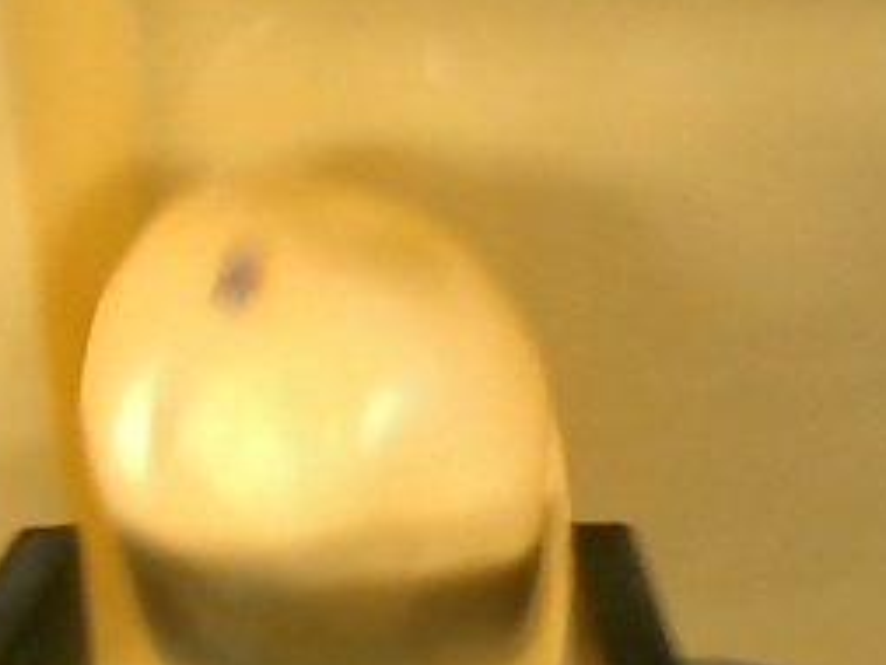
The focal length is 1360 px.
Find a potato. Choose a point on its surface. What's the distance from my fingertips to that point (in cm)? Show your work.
Where the fingertips would meet: at (328, 650), depth ~ 16.4 cm
Potato: at (320, 425), depth ~ 13.9 cm
Forward = object depth - fingertip depth = 13.9 - 16.4 = -2.5 cm
Right of the fingertips ~ 0.1 cm
Down from the fingertips ~ -3.3 cm
Distance = sqrt(forward**2 + right**2 + down**2) = sqrt((-2.5)**2 + 0.1**2 + (-3.3)**2) = 4.1 cm
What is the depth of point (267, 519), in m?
0.140
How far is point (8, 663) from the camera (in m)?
0.130
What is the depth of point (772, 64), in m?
0.187
